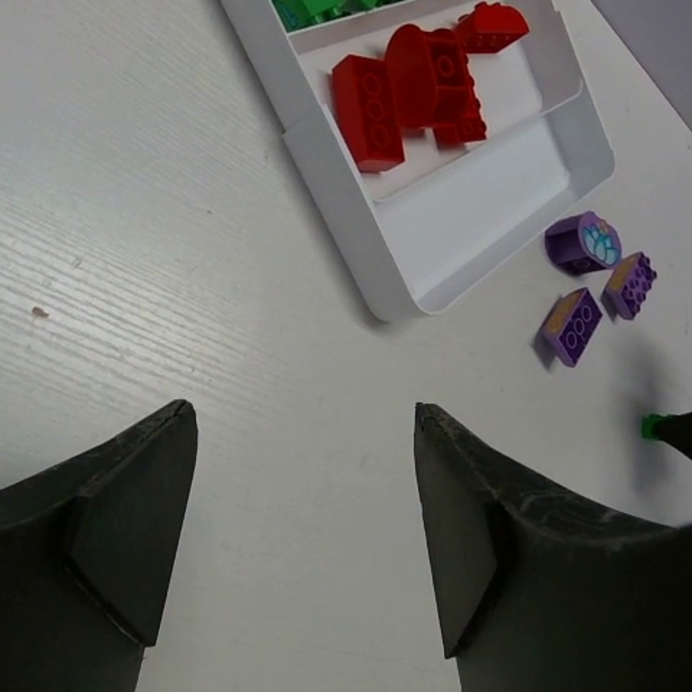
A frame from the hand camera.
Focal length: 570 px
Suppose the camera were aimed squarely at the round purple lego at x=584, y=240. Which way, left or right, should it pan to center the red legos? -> Left.
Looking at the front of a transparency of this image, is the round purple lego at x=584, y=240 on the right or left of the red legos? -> Right.
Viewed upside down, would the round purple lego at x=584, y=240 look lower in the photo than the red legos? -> No.
